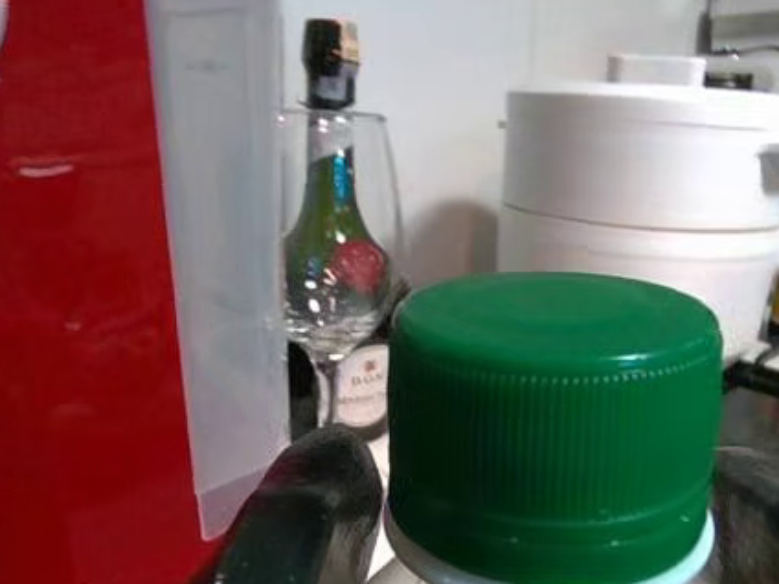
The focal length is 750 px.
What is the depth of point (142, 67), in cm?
19.0
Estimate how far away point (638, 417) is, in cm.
6.1
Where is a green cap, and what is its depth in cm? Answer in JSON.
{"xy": [552, 425], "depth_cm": 6.0}
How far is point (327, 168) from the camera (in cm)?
39.1
